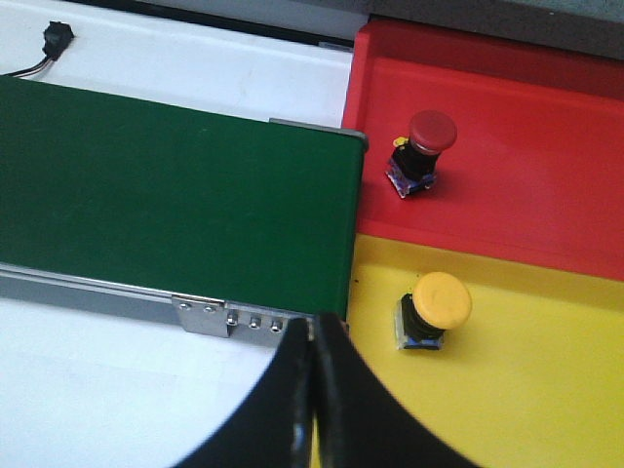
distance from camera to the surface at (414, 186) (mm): 415
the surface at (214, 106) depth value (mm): 465
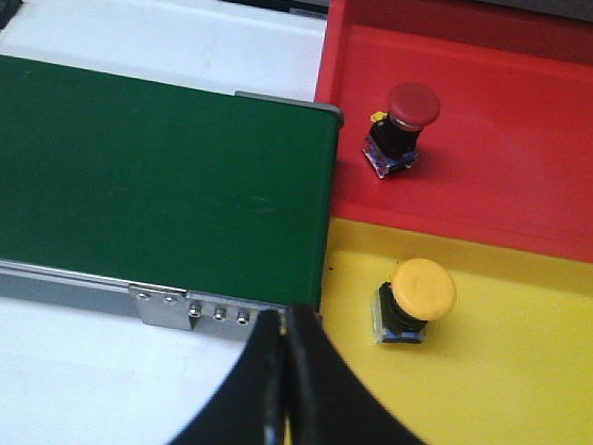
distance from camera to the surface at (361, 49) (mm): 501
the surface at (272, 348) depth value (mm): 93
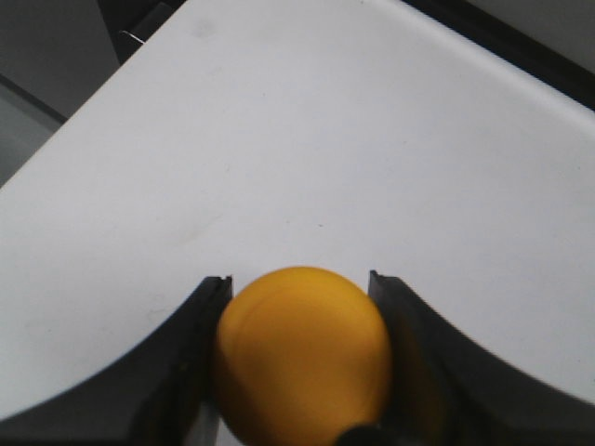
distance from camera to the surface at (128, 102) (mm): 192
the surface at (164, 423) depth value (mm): 68
